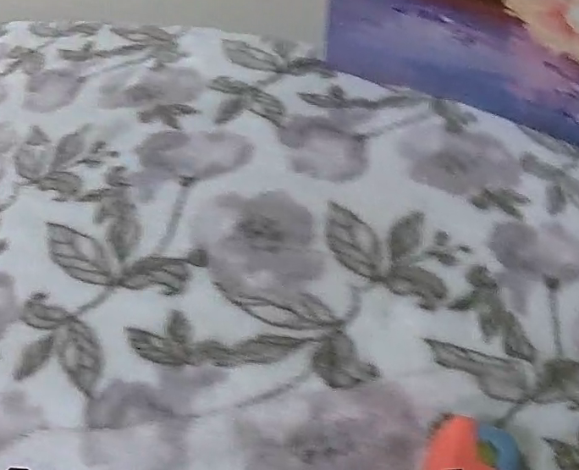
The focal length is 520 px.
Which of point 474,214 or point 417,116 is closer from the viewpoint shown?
point 474,214

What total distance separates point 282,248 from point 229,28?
0.748 ft

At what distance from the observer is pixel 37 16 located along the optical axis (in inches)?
17.53

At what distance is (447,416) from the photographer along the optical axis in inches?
8.41

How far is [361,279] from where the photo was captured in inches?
10.23

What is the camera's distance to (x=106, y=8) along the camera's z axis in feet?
1.388

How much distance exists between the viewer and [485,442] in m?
0.190

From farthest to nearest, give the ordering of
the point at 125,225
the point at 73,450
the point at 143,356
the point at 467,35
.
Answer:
the point at 467,35
the point at 125,225
the point at 143,356
the point at 73,450

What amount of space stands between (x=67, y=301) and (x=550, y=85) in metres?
0.331

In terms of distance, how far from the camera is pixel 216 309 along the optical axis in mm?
248

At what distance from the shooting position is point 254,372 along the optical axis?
228 millimetres

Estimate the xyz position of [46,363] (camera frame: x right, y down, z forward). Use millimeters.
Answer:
(-118, 60, 227)

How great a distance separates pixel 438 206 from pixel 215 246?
128mm

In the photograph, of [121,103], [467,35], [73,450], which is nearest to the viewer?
[73,450]

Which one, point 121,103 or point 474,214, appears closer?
point 474,214

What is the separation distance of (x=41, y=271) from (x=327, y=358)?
160mm

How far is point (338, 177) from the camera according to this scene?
30.3cm

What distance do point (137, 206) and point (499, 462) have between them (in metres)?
0.228

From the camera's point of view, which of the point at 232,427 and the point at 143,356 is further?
the point at 143,356

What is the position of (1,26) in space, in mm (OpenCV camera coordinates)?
(-283, -230, 448)

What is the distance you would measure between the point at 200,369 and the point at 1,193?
18.5cm

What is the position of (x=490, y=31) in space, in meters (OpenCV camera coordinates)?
(0.134, -0.139, 0.310)

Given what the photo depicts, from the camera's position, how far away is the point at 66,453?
19.8cm
